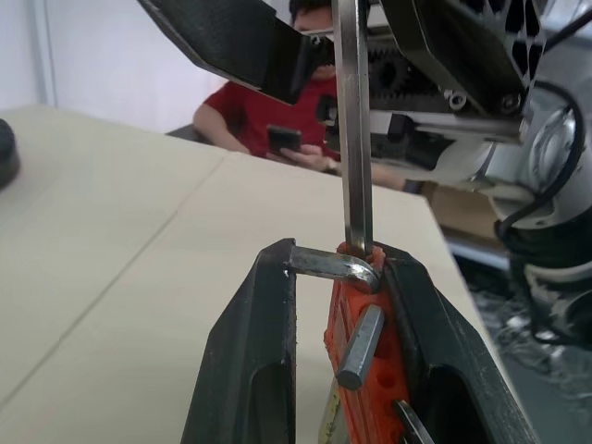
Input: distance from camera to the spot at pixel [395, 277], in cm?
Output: 7.6 centimeters
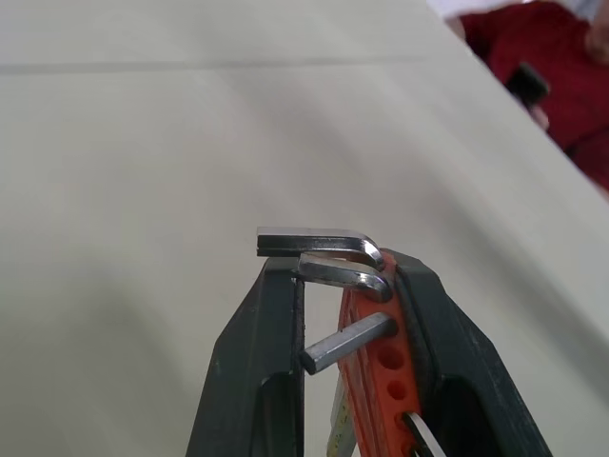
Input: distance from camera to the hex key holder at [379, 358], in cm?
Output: 6.8 centimeters
